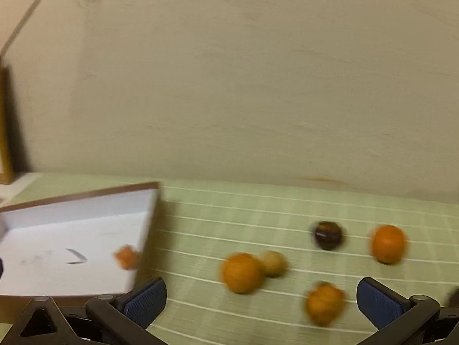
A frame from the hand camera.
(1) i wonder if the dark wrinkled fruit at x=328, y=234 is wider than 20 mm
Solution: Yep
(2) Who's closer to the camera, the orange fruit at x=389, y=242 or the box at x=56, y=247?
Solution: The orange fruit is nearer the lens.
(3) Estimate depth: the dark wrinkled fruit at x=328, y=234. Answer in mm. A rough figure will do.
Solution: I'd say 320 mm.
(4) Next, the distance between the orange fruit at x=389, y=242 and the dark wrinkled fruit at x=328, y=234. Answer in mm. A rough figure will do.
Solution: roughly 69 mm
